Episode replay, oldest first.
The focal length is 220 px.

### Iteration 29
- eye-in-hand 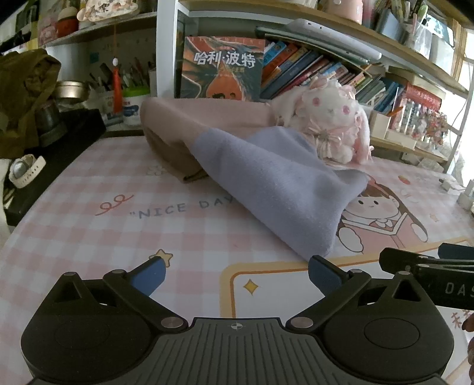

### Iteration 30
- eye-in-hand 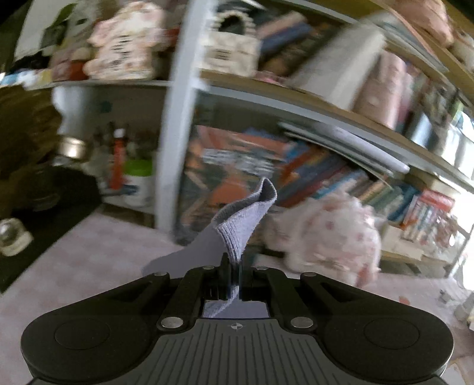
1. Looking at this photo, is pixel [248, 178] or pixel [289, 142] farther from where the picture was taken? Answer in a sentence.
Pixel [289, 142] is further.
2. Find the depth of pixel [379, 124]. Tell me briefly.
0.344 meters from the camera.
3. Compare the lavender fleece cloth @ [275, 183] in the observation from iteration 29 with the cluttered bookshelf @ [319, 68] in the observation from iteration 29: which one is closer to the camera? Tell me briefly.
Closer: the lavender fleece cloth
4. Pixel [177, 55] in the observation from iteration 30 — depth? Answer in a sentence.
It's about 0.310 meters away.
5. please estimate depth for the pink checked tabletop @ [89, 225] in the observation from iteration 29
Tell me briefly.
Roughly 0.239 meters from the viewpoint.
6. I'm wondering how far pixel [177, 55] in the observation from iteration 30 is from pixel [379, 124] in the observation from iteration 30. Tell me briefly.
Somewhere around 0.394 meters.
